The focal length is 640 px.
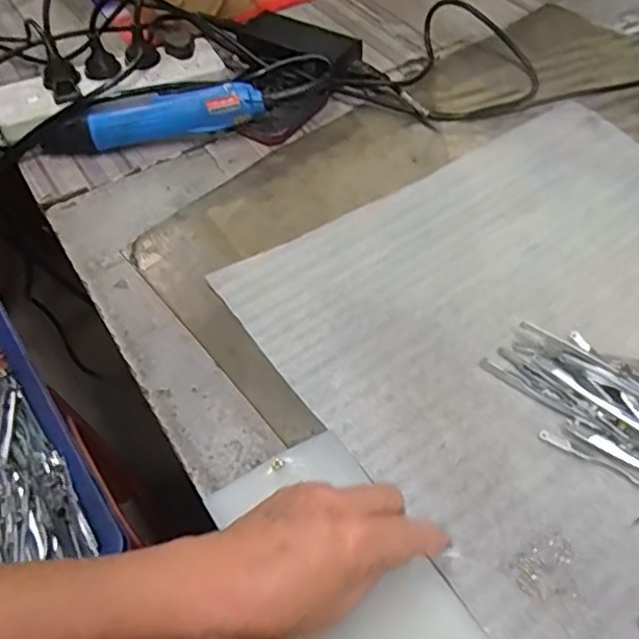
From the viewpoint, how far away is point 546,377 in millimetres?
436

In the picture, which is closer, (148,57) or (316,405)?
(316,405)

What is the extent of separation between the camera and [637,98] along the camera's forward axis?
60.8cm

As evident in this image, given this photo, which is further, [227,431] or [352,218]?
[352,218]

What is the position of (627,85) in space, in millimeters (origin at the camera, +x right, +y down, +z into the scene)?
(296, -225, 613)

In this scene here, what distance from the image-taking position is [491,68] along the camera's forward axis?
2.149ft

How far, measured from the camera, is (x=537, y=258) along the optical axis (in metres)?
0.51

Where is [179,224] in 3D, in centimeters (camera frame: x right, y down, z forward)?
(-12.0, -8.2, 54.7)

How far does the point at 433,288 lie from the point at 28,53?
50.4cm

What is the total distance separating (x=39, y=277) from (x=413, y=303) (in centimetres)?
97.8

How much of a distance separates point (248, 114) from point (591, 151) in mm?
313

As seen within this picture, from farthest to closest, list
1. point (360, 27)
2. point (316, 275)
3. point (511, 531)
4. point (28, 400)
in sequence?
point (360, 27)
point (28, 400)
point (316, 275)
point (511, 531)

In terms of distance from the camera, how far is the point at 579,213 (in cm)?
52.7

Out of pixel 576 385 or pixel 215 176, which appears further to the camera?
pixel 215 176

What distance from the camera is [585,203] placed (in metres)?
0.53

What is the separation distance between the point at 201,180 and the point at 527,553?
40.9 centimetres

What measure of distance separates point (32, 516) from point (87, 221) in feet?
0.81

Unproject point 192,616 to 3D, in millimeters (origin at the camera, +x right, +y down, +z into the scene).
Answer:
(-56, 130, 278)

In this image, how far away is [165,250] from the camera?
1.737ft

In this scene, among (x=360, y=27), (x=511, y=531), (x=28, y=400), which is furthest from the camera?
(x=360, y=27)

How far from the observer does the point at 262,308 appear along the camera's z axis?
0.49m

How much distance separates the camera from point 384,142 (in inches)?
23.67

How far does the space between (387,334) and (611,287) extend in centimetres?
17.5
